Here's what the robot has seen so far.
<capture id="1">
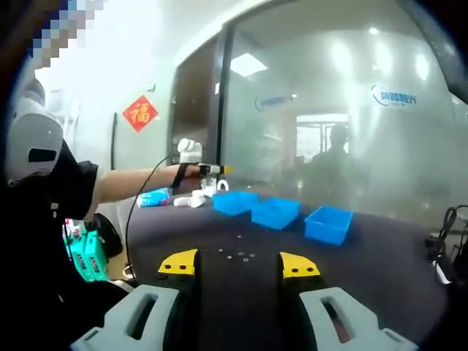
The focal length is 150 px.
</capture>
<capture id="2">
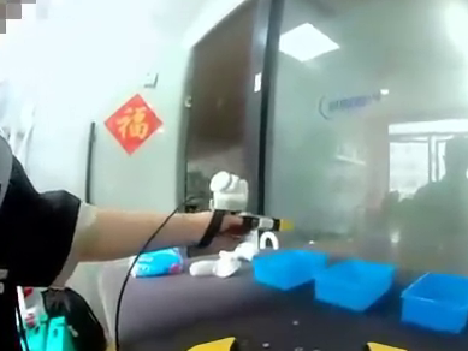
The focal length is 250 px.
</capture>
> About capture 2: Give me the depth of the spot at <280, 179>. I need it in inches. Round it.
41 inches
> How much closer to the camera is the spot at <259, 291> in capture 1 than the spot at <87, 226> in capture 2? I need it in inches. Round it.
6 inches
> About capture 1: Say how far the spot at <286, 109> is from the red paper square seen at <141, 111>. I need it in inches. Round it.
64 inches
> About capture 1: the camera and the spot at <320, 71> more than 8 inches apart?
Yes
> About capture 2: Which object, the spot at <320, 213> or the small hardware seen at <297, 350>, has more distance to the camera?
The spot at <320, 213>
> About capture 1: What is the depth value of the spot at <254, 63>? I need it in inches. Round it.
31 inches
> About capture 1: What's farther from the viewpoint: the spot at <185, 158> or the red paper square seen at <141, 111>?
The red paper square seen at <141, 111>
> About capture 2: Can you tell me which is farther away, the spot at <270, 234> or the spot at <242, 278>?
The spot at <270, 234>
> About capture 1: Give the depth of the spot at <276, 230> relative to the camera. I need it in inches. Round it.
16 inches
